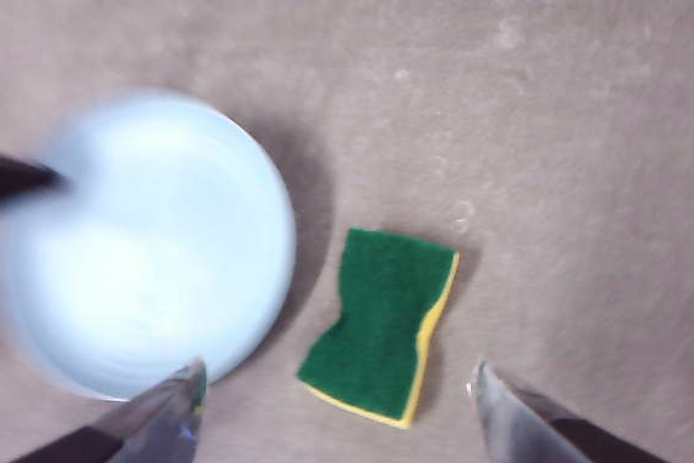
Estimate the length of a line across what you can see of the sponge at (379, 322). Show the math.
True span ≈ 10.4 cm
Edges: (350, 410), (408, 236)
Apparent span = √((408 − 350)² + (410 − 236)²) = 183 px
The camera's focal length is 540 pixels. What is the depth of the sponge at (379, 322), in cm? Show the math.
Distance = focal length × true span ÷ apparent span = 540 × 10.4 ÷ 183 = 30.7 cm
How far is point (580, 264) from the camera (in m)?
0.311
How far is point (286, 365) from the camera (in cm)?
35.3
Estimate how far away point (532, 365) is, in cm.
30.2
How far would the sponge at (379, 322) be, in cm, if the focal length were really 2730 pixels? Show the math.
Distance = focal length × true span ÷ apparent span = 2730 × 10.4 ÷ 183 = 155.1 cm
